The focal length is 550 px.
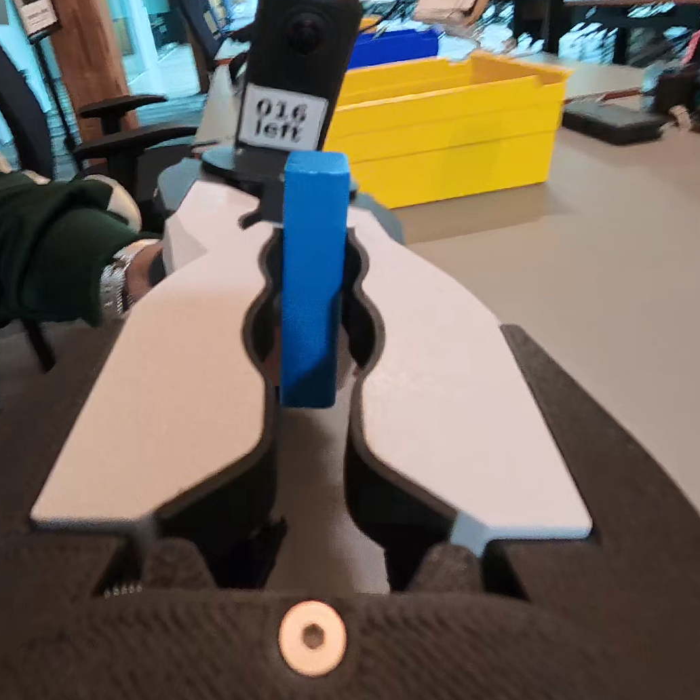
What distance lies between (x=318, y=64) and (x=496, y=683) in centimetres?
23.3

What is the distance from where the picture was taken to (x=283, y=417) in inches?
11.30

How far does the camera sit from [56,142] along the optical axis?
3.492m

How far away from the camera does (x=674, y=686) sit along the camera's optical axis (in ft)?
0.195

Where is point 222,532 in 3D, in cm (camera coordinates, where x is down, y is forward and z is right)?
(2.3, 7.6, -1.7)

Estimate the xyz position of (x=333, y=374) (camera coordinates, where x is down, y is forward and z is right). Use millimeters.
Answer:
(4, 137, -5)

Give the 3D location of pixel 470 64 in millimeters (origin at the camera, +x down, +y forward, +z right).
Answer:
(-348, 619, 144)

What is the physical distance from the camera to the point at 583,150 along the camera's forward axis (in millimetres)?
591

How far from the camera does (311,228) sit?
11.7 centimetres

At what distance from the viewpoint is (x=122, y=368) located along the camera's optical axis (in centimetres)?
8.4

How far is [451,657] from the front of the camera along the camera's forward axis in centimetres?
5.6

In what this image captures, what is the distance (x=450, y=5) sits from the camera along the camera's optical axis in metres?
1.125

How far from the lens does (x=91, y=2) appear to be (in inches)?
58.82

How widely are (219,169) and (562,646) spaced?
0.203 meters
